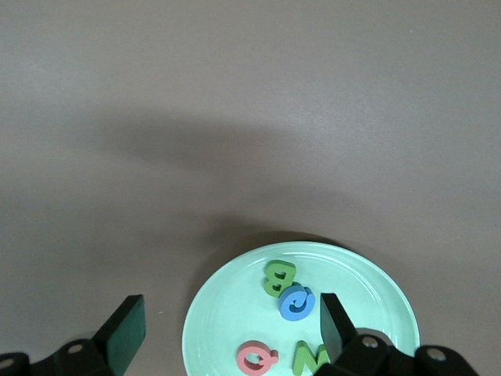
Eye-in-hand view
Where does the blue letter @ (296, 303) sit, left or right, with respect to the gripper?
right
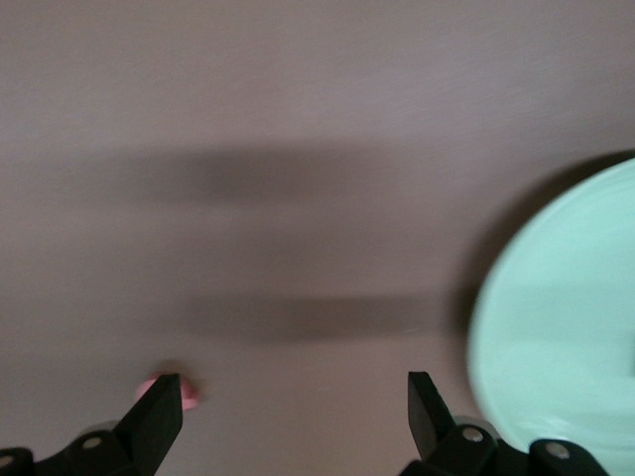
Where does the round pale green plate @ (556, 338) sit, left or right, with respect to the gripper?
right
